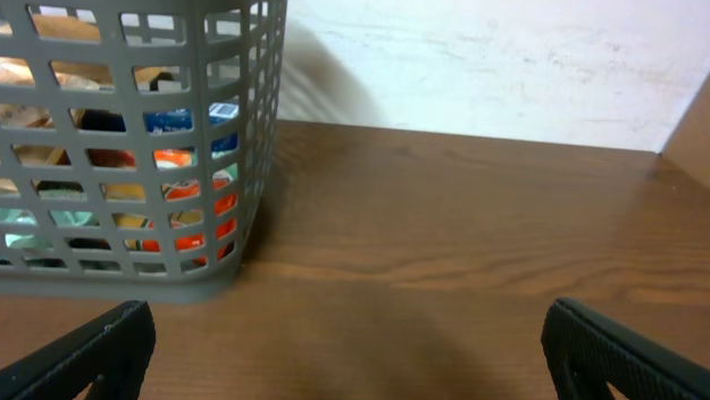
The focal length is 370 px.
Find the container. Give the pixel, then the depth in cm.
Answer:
(125, 273), 25.7 cm

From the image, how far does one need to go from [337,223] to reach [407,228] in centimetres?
7.5

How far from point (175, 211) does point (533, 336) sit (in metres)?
0.286

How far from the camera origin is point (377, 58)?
1.850 feet

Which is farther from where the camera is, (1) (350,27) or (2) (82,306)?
(1) (350,27)

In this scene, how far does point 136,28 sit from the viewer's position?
38.9 cm

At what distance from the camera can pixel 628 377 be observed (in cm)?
6.6

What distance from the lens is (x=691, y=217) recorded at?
1.563 feet

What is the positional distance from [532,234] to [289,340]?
0.956ft

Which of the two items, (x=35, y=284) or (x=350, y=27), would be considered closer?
(x=35, y=284)

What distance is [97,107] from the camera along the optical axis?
0.567 feet

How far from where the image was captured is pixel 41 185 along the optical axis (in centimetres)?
21.0

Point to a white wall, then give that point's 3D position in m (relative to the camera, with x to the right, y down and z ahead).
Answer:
[502,63], at (0.226, -0.210, 0.563)

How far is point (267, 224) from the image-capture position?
1.272 feet

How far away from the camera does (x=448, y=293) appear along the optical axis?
33.0 cm

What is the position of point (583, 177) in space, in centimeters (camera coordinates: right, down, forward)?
(33.4, -3.2, 54.0)

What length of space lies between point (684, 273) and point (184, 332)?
1.580ft

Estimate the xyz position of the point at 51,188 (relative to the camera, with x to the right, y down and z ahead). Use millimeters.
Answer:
(-178, -7, 212)

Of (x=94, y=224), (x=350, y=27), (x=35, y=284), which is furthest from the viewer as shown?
(x=350, y=27)
